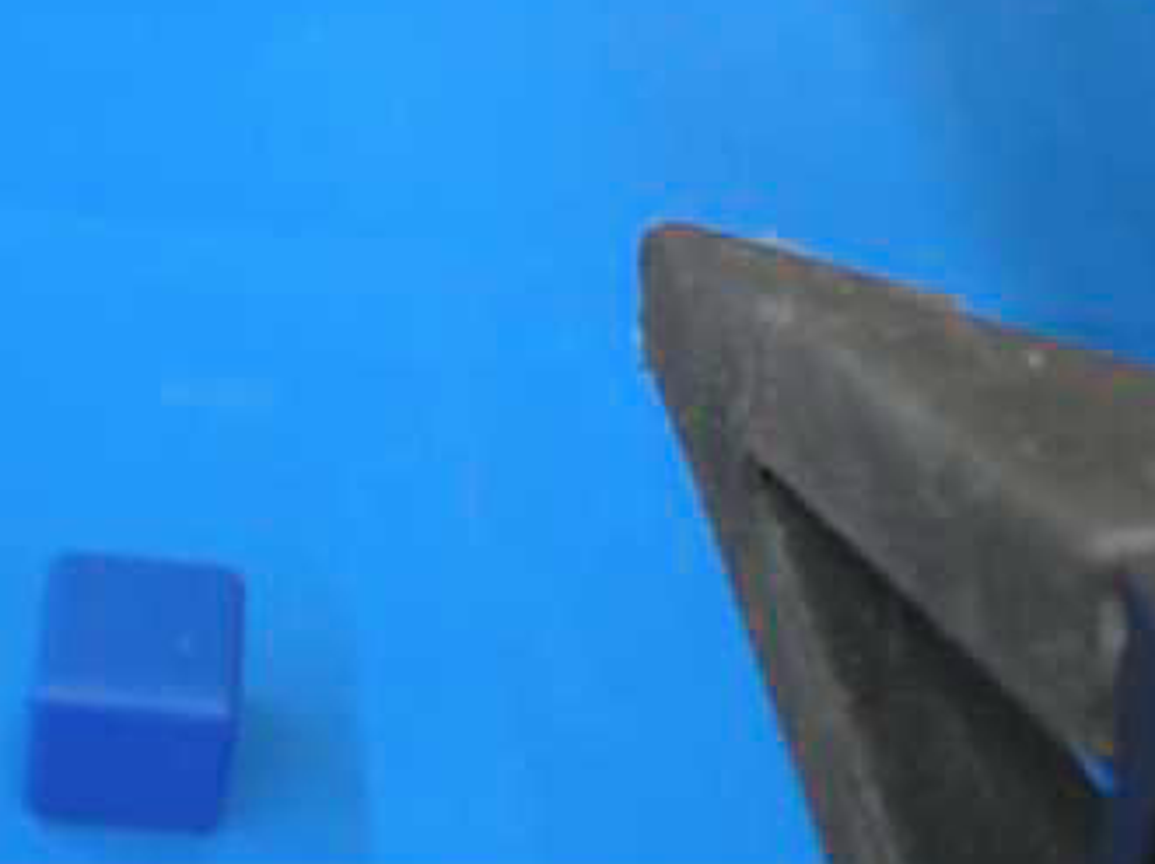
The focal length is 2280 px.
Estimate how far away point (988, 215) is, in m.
0.652
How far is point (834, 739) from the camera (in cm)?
12.3
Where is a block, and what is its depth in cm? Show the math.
Location: (134, 690)
Endpoints: (125, 827), (147, 562)
Size in pixels = sqrt((147 - 125)^2 + (827 - 562)^2) = 266 px
Physical size: about 5.2 cm
Depth = focal length * physical size / size in pixels = 2280 * 5.2 / 266 = 44.6 cm
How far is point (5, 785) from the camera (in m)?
0.459
